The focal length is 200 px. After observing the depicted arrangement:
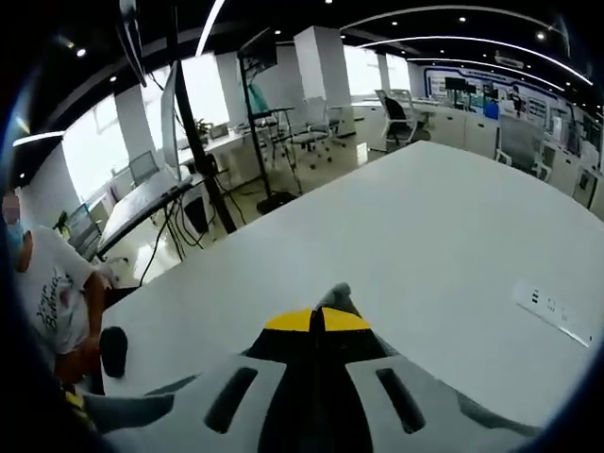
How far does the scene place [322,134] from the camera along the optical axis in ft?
8.732

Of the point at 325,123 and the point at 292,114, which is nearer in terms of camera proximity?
the point at 325,123

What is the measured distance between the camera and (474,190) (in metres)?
0.357

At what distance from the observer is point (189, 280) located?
0.916 feet

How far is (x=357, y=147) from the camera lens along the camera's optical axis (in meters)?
3.293

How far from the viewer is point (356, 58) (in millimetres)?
3826

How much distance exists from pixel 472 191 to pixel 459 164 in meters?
0.178

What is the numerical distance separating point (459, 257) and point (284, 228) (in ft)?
0.968

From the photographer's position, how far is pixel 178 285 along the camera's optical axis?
0.272 meters

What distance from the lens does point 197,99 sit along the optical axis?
309.4 centimetres

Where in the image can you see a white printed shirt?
(52, 297)

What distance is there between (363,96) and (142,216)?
5.446 metres

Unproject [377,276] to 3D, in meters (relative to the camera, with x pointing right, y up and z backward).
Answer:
(0.084, -0.073, -0.238)

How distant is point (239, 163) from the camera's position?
261.6 cm

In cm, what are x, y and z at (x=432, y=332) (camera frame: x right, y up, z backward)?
(12.8, -12.0, -15.9)

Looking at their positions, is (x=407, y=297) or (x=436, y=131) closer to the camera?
(x=407, y=297)

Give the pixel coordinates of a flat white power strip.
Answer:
(554,310)

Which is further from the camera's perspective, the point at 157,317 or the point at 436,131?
the point at 436,131

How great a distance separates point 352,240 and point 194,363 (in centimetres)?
28.6
